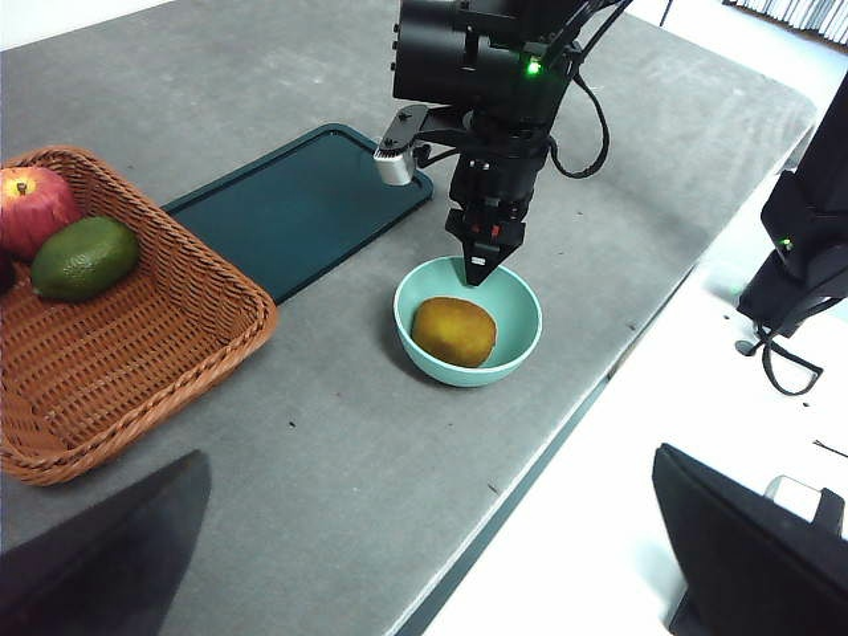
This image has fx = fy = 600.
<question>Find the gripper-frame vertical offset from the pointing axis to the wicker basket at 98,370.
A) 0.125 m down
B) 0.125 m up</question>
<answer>A</answer>
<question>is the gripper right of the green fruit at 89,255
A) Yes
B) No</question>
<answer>A</answer>
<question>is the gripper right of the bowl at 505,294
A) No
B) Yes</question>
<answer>A</answer>
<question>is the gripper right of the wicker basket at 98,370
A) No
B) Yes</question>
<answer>B</answer>
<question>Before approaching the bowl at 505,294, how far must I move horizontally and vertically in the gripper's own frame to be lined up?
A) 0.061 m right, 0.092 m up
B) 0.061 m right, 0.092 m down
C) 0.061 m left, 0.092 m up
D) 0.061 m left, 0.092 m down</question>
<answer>B</answer>
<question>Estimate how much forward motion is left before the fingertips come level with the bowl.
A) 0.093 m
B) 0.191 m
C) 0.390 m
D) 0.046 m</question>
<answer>C</answer>
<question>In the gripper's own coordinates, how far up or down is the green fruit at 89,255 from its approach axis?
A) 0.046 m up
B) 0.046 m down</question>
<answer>B</answer>
